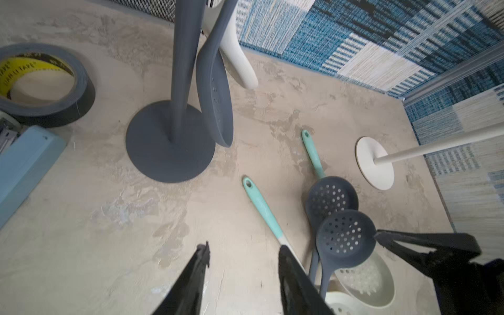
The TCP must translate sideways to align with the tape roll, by 23.1 cm left.
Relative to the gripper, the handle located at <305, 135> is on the right.
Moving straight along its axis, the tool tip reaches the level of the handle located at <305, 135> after 32.7 cm.
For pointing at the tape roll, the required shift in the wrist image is up.
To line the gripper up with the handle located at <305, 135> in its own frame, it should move 14.6 cm right and 6.4 cm down.
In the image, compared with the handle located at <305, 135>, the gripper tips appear lower.
